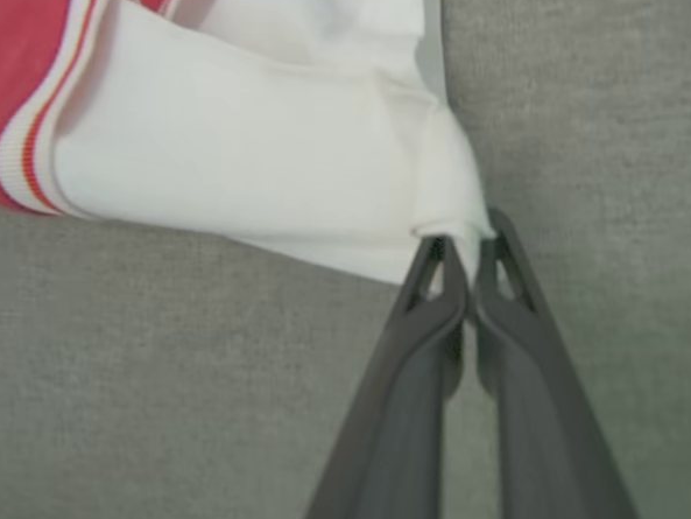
* **point (x=101, y=49)-point (x=491, y=61) closer to camera:** point (x=491, y=61)
* **camera depth of point (x=364, y=72):** 14 cm
* **point (x=298, y=70) to point (x=635, y=289) depth separation:** 3 cm
* **range to point (x=220, y=33):** 17 cm
